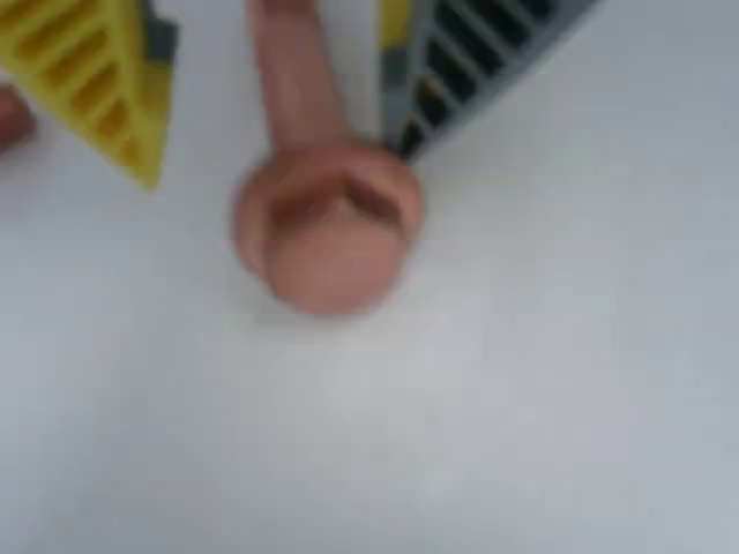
What's the z-distance of the spot at 31,448 from the camera? (in cm) Reply in plain English.
Looks like 13.4 cm.
Would the copper bolt at 328,237 be farther from the viewpoint than the spot at 340,386? Reply YES or NO.
NO.
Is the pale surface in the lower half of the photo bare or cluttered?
It is bare.
Camera-to-spot at 159,233 range? (in cm) Reply in plain English.
That's 13.2 cm.
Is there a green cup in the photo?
No, there is no green cup in view.
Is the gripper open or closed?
It is open.
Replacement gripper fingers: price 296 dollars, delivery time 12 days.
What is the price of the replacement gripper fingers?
The replacement gripper fingers cost 296 dollars.
